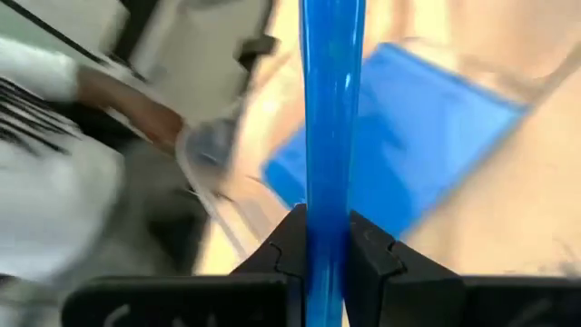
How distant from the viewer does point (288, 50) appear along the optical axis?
14.28 inches

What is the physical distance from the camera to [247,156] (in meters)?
0.33

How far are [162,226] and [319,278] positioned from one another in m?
0.74

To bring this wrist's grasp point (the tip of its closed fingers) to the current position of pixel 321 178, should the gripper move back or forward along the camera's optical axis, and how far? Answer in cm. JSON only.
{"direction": "back", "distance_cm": 3.2}

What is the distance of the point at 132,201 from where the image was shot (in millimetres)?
733

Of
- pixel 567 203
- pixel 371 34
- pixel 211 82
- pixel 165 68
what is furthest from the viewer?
pixel 165 68

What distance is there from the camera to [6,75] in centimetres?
61.7

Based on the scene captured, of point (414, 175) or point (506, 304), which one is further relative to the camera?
point (414, 175)

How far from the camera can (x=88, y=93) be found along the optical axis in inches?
27.59

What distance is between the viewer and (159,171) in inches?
28.81

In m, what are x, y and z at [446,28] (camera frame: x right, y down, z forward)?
(0.149, -0.131, 0.282)

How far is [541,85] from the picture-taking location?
0.752 feet

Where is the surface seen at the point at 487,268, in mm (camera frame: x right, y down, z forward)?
(136, 73, 203)

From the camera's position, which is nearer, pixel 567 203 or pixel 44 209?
pixel 567 203

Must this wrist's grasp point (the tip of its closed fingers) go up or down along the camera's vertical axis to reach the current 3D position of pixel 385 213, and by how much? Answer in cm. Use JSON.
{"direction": "down", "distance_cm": 2.2}

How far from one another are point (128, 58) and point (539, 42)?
2.36 m

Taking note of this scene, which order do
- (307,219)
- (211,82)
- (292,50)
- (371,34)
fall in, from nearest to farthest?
(307,219) < (371,34) < (292,50) < (211,82)

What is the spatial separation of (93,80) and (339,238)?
2.707 feet

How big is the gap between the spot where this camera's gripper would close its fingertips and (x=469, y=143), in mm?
183

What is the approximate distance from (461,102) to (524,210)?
0.10 metres

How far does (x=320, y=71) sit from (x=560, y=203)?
22.4 cm

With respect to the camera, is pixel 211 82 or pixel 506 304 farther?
pixel 211 82

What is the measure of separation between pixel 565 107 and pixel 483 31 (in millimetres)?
97

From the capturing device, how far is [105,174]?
70.6 cm

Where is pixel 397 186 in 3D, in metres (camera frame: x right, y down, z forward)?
(0.087, 0.019, 0.245)

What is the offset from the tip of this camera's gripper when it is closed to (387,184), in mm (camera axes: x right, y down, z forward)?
(69, -1, 140)

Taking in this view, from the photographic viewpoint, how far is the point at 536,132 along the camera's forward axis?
219 mm
